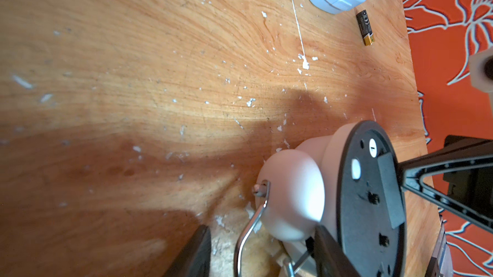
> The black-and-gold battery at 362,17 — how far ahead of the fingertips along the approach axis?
26.9 centimeters
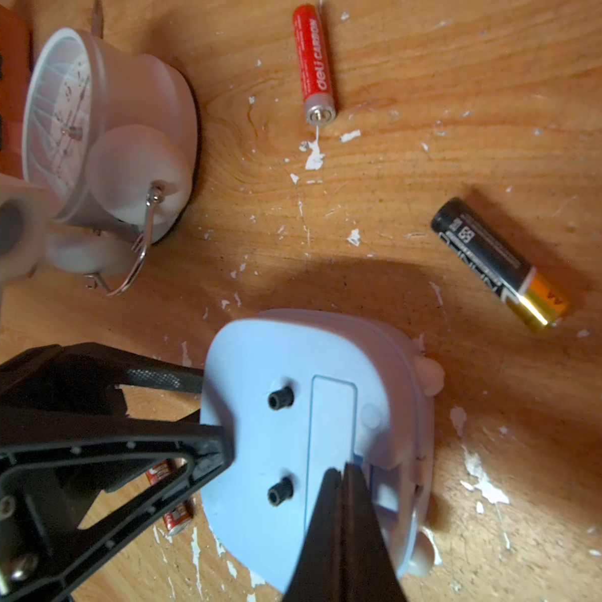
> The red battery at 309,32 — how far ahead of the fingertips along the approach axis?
12.0 centimeters
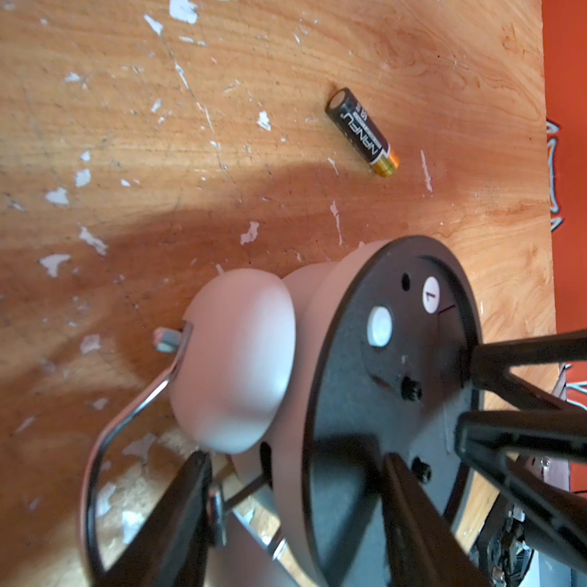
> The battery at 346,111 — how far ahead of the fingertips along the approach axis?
11.0 centimeters
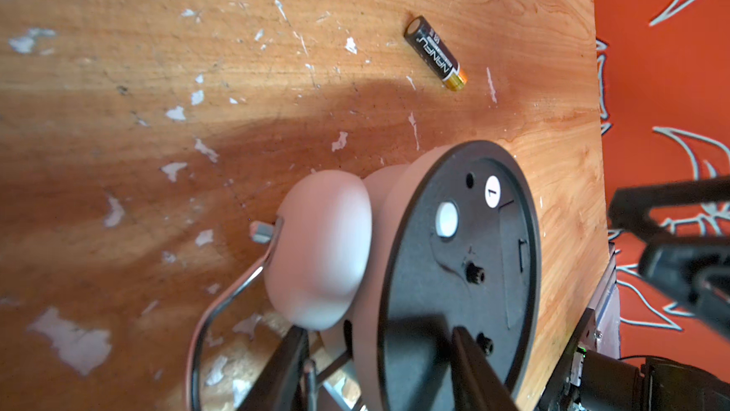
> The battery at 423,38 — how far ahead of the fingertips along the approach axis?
11.1 centimeters
